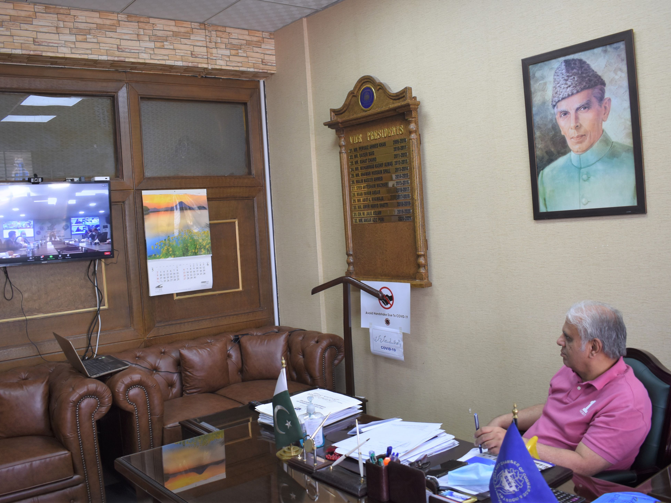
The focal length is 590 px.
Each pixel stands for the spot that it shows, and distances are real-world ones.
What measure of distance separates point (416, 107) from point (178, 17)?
1.92 m

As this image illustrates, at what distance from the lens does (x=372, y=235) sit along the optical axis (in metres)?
3.89

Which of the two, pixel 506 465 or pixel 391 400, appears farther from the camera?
pixel 391 400

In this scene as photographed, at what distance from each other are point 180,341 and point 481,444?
2.75 m

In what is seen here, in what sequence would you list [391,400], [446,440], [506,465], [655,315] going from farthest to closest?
1. [391,400]
2. [655,315]
3. [446,440]
4. [506,465]

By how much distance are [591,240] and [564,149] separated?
1.47ft

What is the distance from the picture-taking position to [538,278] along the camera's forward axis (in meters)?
3.04

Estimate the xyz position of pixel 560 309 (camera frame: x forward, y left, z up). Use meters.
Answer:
(2.96, -1.11, -0.29)

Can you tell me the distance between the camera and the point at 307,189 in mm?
4465

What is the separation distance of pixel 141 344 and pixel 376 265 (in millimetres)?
1812

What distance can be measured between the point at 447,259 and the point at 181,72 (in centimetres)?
247

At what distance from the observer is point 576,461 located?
1963 millimetres

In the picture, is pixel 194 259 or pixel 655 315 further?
pixel 194 259

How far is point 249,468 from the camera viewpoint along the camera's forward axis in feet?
6.76

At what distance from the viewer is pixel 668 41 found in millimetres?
2496

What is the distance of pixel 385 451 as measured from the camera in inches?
77.6

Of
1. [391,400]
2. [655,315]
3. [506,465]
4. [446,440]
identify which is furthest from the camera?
[391,400]

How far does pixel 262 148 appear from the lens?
4.84 meters

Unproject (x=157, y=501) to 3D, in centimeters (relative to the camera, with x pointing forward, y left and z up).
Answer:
(206, 62, -87)

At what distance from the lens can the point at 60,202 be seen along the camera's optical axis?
385 cm

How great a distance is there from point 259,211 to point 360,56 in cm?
152

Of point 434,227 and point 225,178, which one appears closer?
point 434,227

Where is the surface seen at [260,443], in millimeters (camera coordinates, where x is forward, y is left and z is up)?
(2309, 293, -748)
